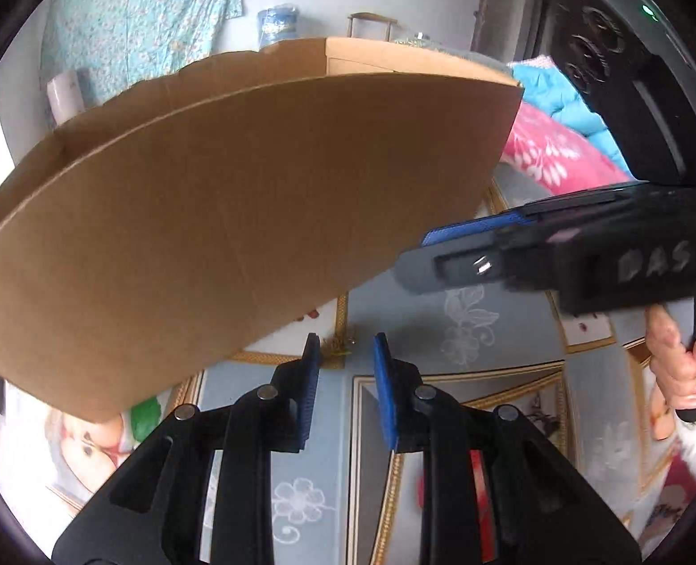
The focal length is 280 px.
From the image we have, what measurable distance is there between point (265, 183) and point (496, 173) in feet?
0.875

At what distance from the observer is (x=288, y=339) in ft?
0.435

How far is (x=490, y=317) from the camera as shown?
0.143m

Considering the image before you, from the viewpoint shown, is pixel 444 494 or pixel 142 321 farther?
pixel 142 321

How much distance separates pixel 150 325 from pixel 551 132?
1.769 ft

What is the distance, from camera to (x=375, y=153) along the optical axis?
0.277 ft

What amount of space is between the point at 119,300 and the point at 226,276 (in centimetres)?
3.7

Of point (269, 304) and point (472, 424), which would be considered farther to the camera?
point (269, 304)

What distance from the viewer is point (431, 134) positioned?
9.3 cm

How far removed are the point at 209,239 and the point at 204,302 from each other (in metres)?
0.027

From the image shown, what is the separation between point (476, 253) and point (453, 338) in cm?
7.0

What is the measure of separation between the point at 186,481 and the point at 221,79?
0.293 m

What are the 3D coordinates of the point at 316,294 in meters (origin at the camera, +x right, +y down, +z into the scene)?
(-0.015, 0.006, 0.131)

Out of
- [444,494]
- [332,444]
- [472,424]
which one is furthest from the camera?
[332,444]

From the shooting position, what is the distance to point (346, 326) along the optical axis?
5.47 inches

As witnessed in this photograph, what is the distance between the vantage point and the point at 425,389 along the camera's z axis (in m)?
0.077

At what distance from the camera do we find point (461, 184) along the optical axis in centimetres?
14.1

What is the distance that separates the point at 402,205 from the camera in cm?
11.8

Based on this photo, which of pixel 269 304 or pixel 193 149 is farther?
pixel 269 304

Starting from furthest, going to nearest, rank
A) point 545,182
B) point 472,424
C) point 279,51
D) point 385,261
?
point 545,182, point 279,51, point 385,261, point 472,424

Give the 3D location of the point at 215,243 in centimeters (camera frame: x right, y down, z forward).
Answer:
(-3.8, -1.1, 7.1)

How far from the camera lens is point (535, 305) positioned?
5.77 inches

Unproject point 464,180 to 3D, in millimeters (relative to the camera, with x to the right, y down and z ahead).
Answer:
(67, -58, 139)
